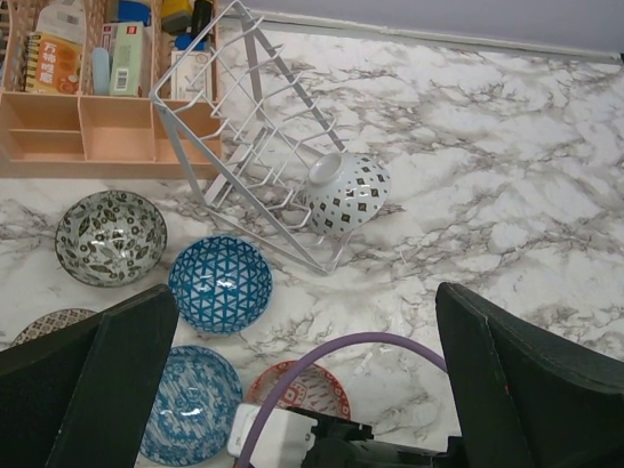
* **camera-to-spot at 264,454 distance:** 336 millimetres.
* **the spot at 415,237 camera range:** 654 millimetres.
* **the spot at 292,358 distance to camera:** 557 millimetres.
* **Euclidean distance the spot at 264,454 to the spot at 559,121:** 774 millimetres.
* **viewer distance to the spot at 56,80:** 586 millimetres.
